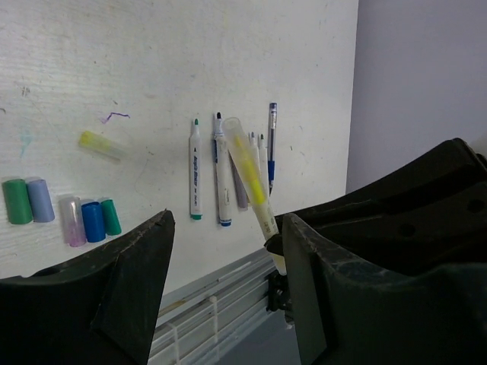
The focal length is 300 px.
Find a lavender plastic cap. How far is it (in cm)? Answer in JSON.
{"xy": [70, 205], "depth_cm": 23.3}
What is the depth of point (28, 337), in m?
0.053
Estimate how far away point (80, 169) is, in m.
0.241
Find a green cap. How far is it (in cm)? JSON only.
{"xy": [19, 212], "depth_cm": 20.5}
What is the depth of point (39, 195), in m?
0.213
